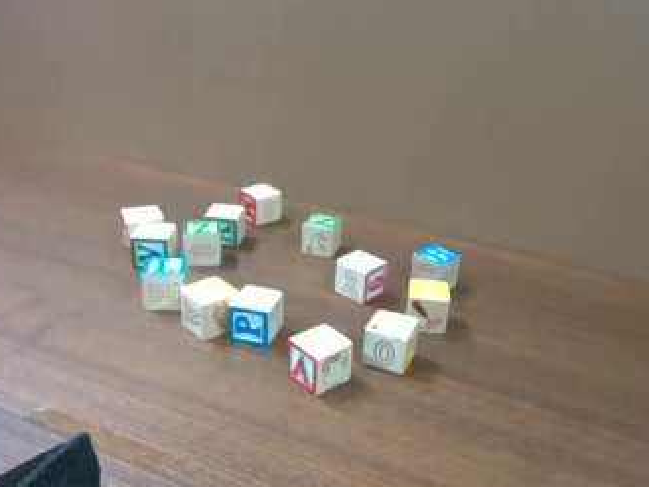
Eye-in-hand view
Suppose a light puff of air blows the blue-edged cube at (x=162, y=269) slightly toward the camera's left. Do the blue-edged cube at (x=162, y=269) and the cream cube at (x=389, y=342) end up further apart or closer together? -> Further apart
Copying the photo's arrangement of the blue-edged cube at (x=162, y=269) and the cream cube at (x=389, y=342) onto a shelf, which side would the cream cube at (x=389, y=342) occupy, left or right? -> Right
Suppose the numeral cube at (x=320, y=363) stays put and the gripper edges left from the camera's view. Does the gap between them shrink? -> Yes
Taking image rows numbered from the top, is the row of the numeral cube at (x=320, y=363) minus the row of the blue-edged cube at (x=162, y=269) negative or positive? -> Positive
